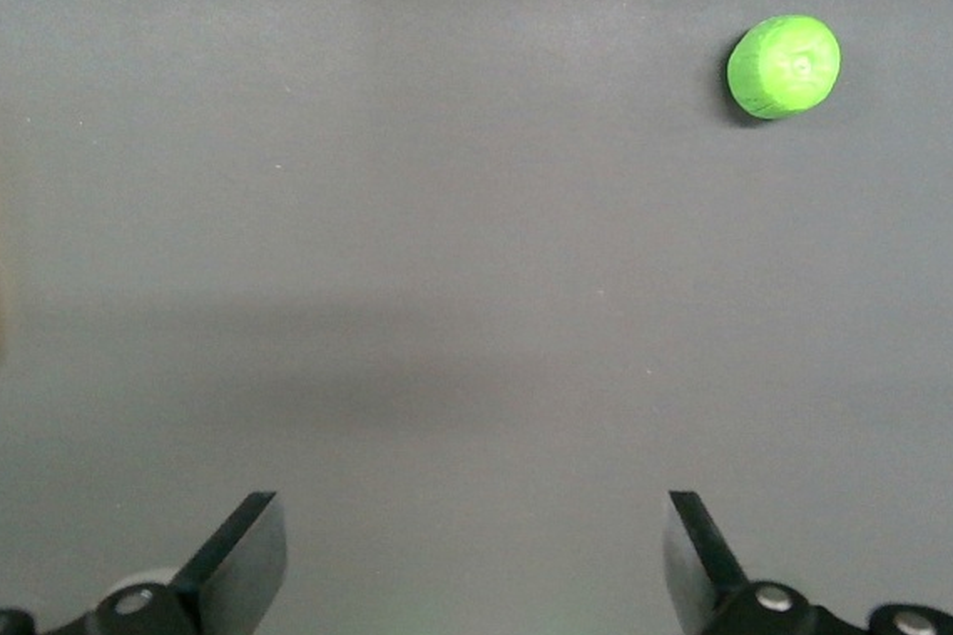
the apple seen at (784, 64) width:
0.077 m
